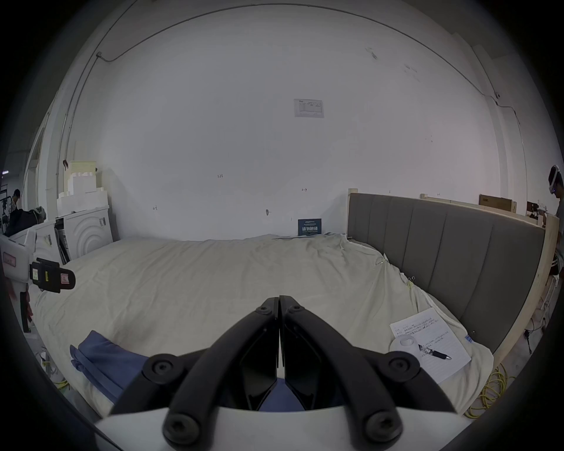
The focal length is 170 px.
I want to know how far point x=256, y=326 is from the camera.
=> roughly 6.9 cm
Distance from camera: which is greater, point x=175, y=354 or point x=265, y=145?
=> point x=265, y=145
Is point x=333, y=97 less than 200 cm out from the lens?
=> yes
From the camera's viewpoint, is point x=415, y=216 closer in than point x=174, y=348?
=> no
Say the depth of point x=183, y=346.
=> roughly 28.7 cm
